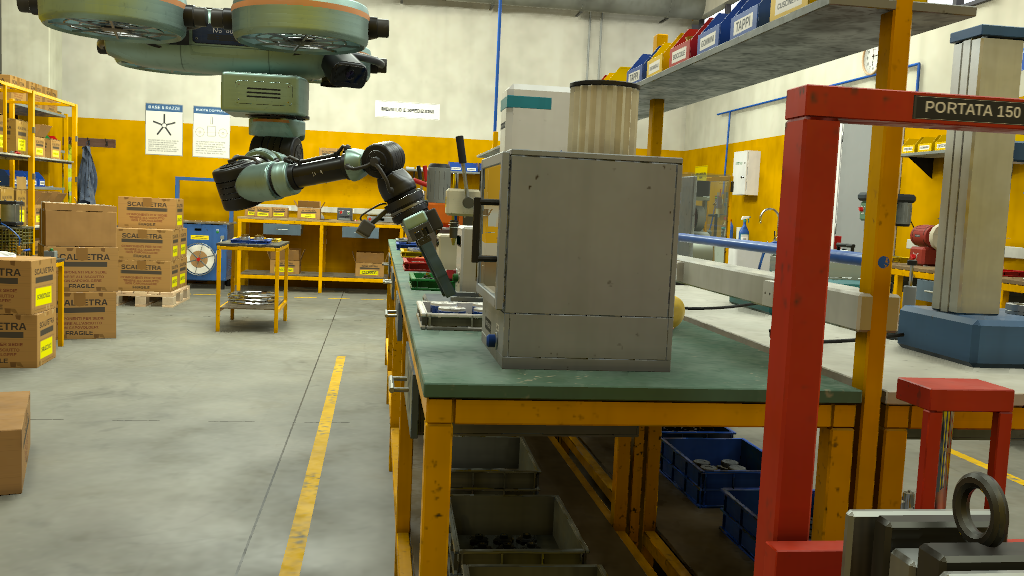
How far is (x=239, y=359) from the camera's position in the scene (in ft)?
20.607

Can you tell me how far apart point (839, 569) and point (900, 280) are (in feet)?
16.589

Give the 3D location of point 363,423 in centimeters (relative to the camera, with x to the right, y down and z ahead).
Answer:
(-74.6, 68.1, 464.3)

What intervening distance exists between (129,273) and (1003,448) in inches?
345.48

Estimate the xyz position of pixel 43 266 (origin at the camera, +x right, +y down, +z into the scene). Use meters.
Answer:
(-2.928, -0.134, 5.773)

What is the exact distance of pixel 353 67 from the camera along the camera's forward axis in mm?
1882

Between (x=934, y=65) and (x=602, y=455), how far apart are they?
4.716 m

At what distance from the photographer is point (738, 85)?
89.24 inches

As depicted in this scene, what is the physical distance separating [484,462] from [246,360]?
11.447 ft

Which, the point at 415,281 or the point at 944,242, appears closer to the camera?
the point at 944,242

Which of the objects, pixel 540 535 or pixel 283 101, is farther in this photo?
pixel 540 535

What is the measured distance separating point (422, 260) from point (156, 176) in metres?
8.498

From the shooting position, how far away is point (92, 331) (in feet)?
22.464

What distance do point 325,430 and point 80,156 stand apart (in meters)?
8.115

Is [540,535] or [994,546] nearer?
[994,546]

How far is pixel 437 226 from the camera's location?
61.27 inches

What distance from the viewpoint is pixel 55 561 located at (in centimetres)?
276.6

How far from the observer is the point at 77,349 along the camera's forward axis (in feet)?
20.943

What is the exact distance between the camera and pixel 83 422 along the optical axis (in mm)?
4413

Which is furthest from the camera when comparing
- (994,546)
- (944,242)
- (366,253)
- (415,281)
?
(366,253)

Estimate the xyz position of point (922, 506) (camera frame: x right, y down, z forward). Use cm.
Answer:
(53.6, 28.5, 120.7)

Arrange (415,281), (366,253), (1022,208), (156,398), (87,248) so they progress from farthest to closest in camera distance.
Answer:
1. (366,253)
2. (87,248)
3. (1022,208)
4. (156,398)
5. (415,281)

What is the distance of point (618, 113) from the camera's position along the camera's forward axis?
1561 millimetres
